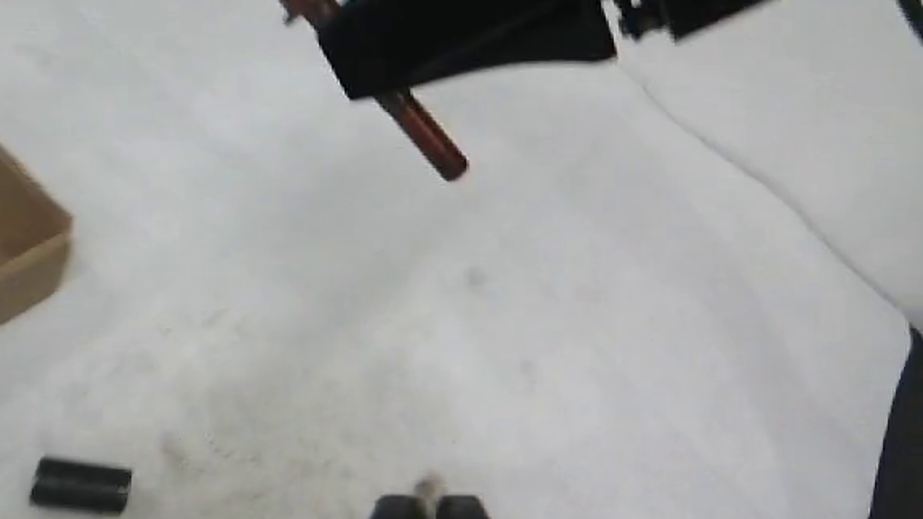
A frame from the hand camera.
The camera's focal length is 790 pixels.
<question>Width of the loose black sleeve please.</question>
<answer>0.7 inches</answer>
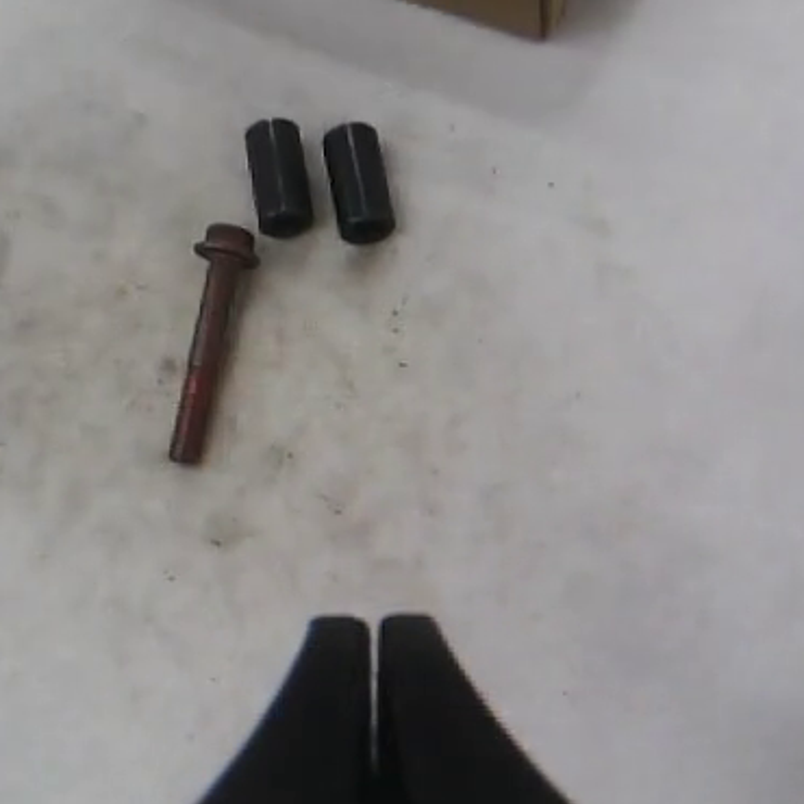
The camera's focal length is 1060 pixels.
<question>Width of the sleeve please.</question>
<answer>0.7 inches</answer>
